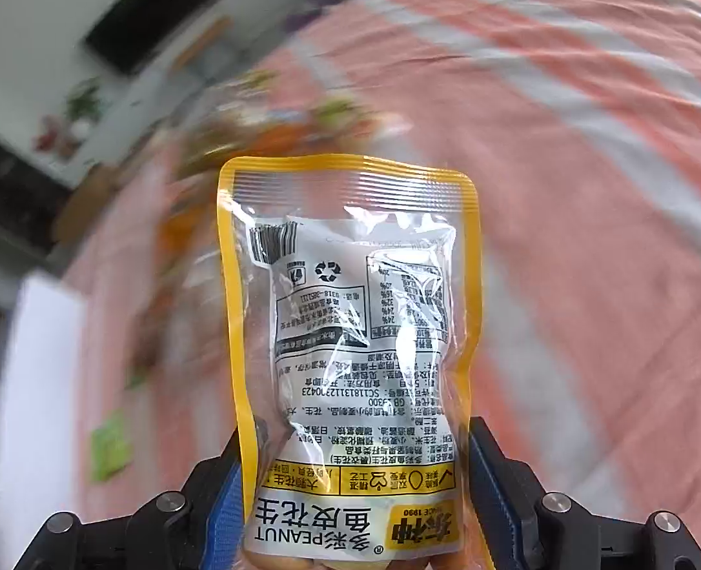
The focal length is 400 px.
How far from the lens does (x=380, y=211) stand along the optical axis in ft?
0.39

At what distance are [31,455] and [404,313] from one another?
42.9 centimetres

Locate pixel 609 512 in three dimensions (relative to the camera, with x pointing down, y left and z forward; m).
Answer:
(0.079, -0.094, 0.103)

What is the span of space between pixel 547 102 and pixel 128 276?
0.42m

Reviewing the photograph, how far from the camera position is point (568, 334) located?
14.3cm

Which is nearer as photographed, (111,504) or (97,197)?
(111,504)

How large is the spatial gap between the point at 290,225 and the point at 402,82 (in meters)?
0.22

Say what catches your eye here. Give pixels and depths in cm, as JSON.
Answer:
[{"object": "orange-and-white striped tablecloth", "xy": [654, 165], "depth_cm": 14.7}]

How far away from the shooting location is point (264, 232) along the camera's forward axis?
114mm

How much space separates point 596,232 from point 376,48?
27.5 centimetres

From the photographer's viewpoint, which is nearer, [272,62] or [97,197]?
[272,62]

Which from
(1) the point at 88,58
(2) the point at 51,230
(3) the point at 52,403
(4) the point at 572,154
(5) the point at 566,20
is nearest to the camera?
(4) the point at 572,154

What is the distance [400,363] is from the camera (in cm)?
10.1

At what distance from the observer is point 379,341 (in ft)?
0.34

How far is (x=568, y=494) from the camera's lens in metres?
0.12

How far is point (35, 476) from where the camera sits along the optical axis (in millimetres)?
278

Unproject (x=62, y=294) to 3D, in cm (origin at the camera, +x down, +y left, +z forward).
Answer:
(0.3, 40.3, 45.2)

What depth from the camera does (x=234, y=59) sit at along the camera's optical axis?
2.25 m
